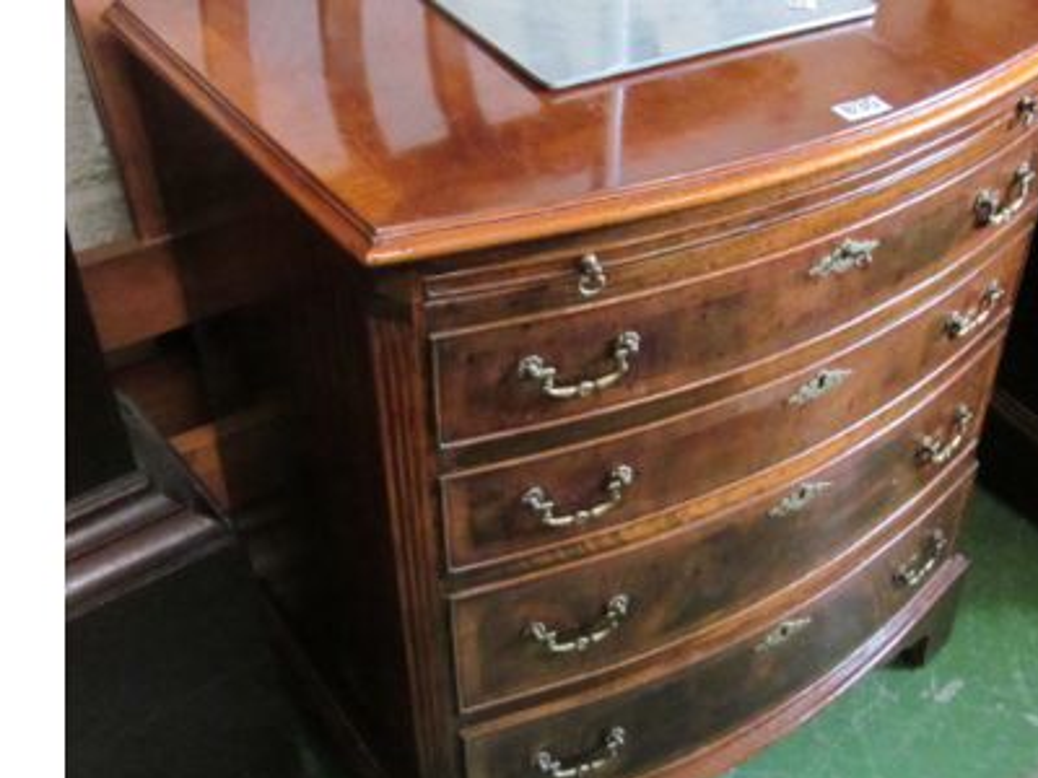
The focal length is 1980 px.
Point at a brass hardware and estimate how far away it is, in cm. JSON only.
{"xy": [587, 385], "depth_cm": 154.3}
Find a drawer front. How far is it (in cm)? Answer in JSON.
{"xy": [714, 224], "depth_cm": 150.7}
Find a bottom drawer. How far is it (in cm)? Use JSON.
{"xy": [704, 688], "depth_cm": 190.2}
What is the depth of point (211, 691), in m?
1.828
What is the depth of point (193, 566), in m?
1.713
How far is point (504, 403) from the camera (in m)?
1.528
